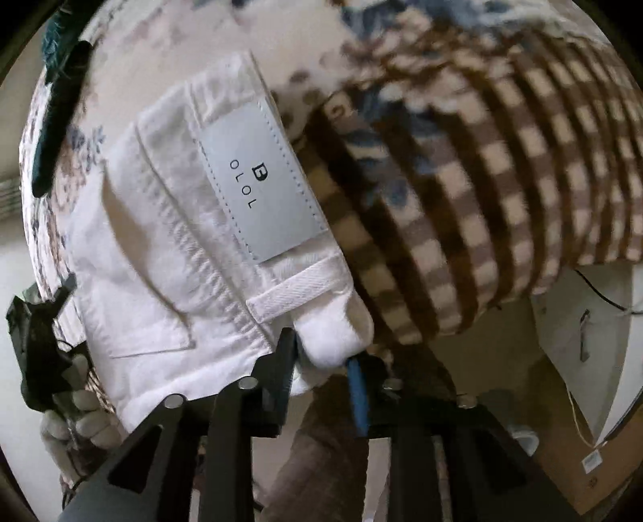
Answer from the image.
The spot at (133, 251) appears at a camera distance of 11.8 cm.
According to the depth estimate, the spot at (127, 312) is 13.3 cm from the camera.
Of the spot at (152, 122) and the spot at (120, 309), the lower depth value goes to the spot at (152, 122).
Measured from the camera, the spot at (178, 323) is 12.6 cm away.
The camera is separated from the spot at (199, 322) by 12.4 cm.
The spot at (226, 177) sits 9.8 cm from the camera.
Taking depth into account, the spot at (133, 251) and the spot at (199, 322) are 6.2 cm apart.
